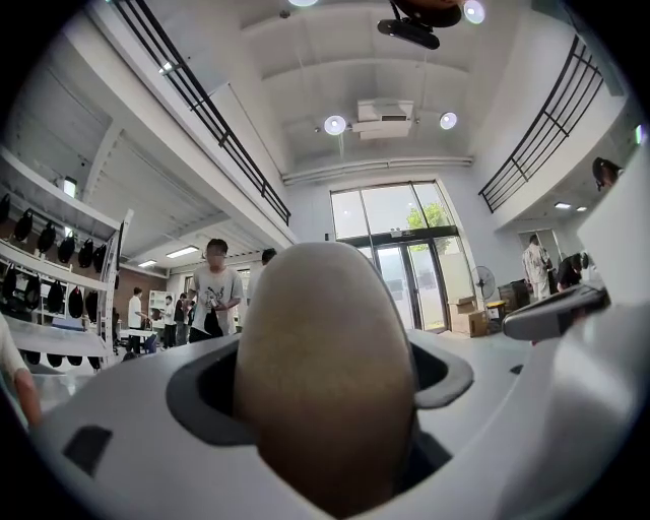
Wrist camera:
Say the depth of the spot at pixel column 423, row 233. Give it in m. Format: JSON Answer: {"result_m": 3.70}
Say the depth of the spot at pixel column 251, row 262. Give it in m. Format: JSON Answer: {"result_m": 4.00}
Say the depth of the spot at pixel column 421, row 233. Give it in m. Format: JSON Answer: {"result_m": 3.71}
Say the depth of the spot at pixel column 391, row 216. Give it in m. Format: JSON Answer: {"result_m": 4.02}
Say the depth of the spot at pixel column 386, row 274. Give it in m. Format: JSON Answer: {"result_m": 3.66}
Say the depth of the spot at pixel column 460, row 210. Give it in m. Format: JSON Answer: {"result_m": 3.40}
